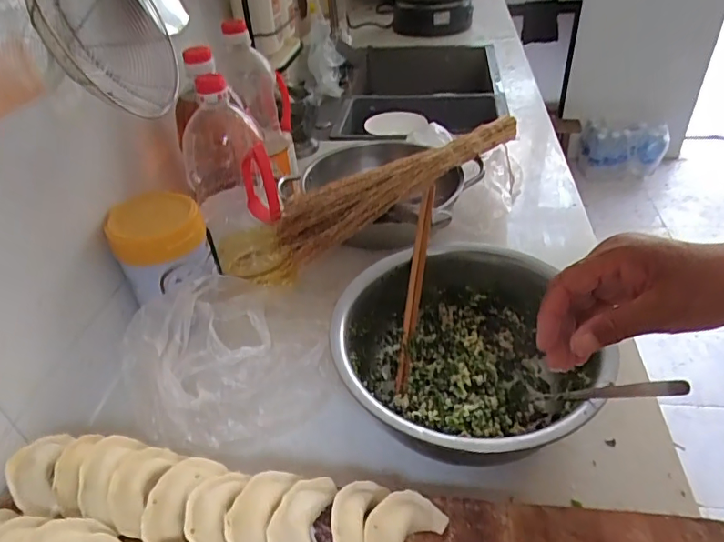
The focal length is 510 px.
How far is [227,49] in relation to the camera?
0.648m

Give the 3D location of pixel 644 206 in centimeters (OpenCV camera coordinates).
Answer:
(113.3, -25.7, 204.9)

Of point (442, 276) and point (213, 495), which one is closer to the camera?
point (213, 495)

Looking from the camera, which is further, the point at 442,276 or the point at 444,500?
the point at 442,276

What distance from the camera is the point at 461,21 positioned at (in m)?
1.434

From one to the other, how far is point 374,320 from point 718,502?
1.117 meters

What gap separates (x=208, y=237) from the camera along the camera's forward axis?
23.20 inches

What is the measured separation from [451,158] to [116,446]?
1.801ft

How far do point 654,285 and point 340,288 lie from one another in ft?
1.451

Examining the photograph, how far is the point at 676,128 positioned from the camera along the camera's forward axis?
2.257m

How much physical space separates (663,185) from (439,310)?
6.688 feet

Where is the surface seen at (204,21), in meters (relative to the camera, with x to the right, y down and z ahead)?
(-0.202, -0.321, 0.655)

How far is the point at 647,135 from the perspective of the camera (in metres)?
2.199

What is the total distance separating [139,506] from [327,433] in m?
0.187

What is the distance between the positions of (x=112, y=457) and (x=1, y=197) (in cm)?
25.4

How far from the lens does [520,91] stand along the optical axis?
121.6 centimetres

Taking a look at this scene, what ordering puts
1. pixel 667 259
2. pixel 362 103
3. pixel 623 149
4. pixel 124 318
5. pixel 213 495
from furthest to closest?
pixel 623 149
pixel 362 103
pixel 124 318
pixel 213 495
pixel 667 259

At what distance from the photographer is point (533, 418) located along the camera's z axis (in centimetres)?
51.9

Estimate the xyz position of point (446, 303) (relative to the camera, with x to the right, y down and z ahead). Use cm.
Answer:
(10.3, 4.0, 62.3)

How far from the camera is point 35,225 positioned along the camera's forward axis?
1.618 feet

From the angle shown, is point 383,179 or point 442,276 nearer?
point 442,276

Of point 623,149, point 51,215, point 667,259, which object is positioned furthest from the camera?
point 623,149

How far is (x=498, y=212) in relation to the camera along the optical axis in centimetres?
74.4
